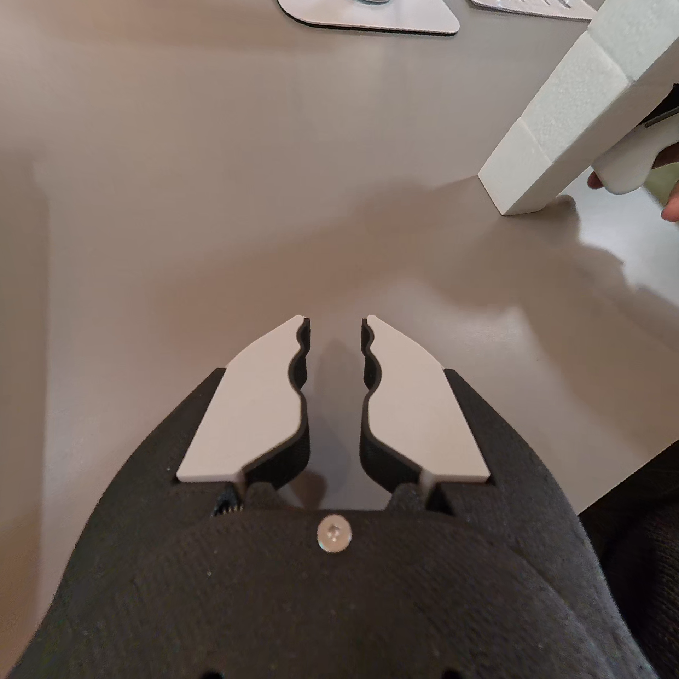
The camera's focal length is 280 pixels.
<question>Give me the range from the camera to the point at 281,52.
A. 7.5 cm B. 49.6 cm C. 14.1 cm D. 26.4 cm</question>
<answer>D</answer>
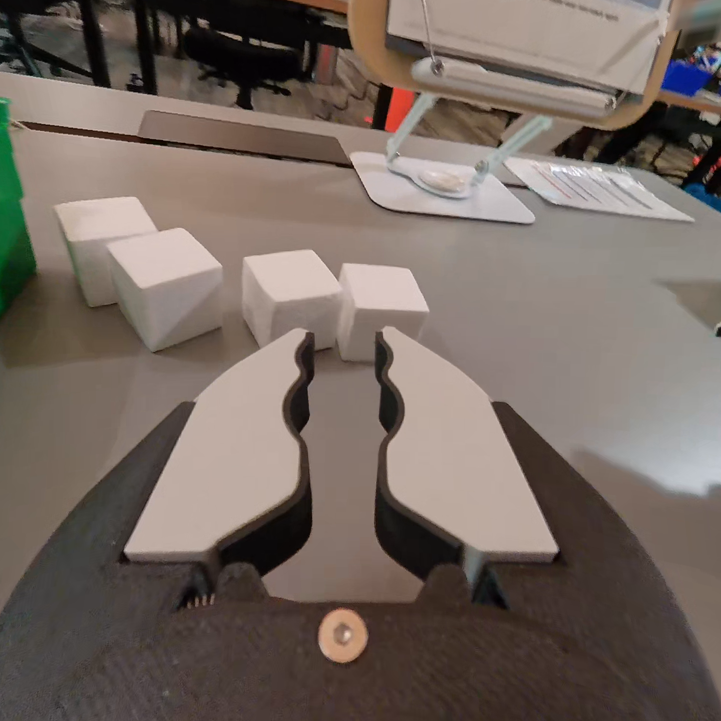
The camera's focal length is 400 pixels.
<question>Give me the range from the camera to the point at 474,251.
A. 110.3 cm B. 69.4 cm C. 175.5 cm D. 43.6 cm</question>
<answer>D</answer>
